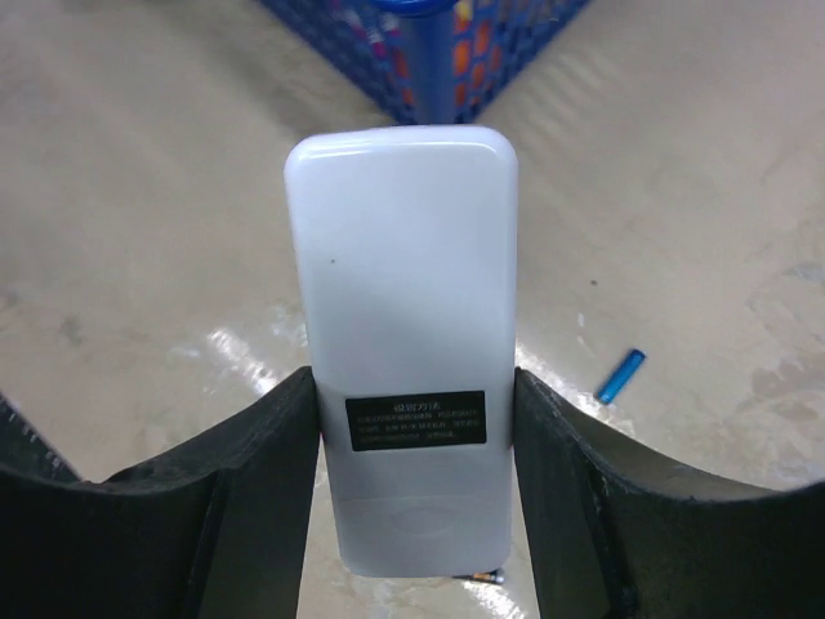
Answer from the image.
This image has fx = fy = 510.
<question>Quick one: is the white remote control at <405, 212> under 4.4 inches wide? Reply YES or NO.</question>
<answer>YES.</answer>
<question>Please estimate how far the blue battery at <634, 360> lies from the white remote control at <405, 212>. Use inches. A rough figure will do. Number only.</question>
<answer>11</answer>
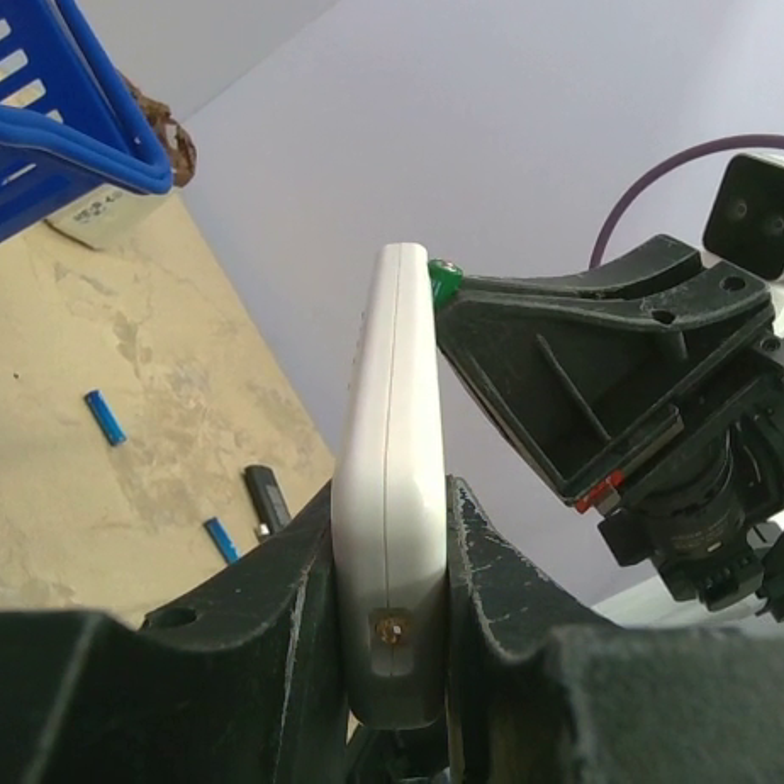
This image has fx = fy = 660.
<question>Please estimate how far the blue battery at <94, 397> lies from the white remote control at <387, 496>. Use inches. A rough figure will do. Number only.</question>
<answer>18</answer>
